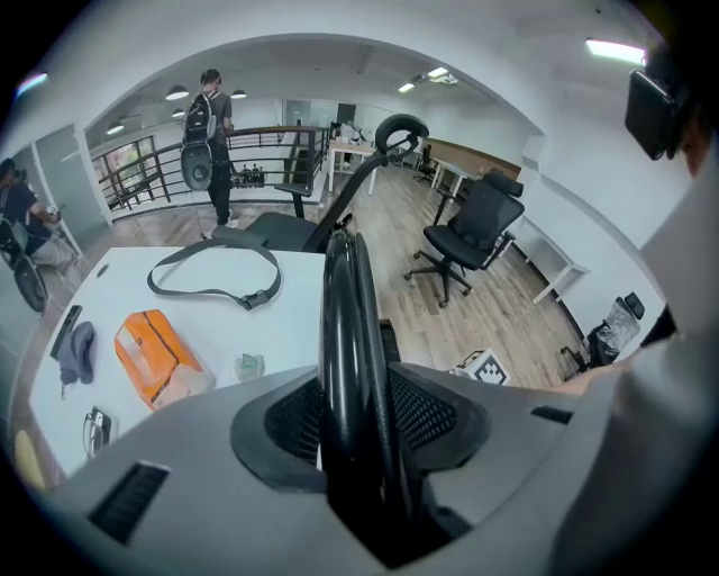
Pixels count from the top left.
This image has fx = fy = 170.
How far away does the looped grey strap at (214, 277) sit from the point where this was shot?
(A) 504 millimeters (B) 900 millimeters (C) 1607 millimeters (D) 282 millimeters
D
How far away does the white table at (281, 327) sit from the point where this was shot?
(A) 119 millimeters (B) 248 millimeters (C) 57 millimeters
B
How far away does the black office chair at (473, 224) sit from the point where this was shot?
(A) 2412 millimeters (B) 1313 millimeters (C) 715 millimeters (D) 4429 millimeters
B
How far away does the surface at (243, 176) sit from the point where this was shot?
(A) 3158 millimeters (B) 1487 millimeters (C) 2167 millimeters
C
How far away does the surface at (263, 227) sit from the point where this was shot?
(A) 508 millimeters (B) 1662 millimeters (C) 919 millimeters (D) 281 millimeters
C
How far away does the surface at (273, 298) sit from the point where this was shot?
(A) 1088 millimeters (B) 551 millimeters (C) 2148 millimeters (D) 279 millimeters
D
